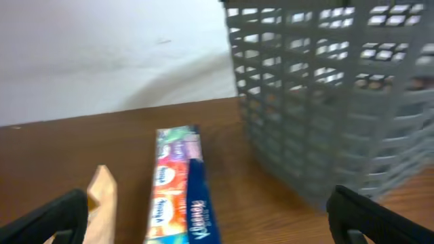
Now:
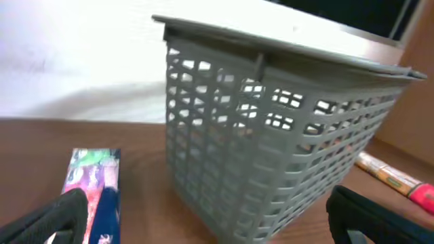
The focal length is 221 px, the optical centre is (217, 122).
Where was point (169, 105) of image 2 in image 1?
[237, 72]
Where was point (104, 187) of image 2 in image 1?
[190, 159]
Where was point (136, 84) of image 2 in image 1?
[200, 62]
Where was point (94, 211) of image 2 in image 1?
[186, 180]
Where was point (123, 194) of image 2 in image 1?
[208, 165]
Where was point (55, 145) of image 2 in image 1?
[144, 130]
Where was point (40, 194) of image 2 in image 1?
[141, 171]
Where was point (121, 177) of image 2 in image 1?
[203, 150]
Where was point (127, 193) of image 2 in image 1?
[211, 164]
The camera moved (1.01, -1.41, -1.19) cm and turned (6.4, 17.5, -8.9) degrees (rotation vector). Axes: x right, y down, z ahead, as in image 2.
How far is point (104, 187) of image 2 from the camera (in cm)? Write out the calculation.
In image 1: (190, 159)
Lens distortion: small
With the camera's turn undone = (190, 159) rotated by (-6.4, -17.5, 8.9) degrees = (106, 179)
Shift in y = 179 − 187 = -8 px, too small to triangulate
Depth by eye ≈ 28.8 cm
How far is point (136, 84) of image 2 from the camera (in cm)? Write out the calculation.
In image 1: (200, 62)
Lens distortion: small
With the camera's turn undone = (200, 62) rotated by (-6.4, -17.5, 8.9) degrees = (138, 77)
Shift in y = 77 − 84 = -7 px, too small to triangulate
Depth by eye ≈ 56.8 cm
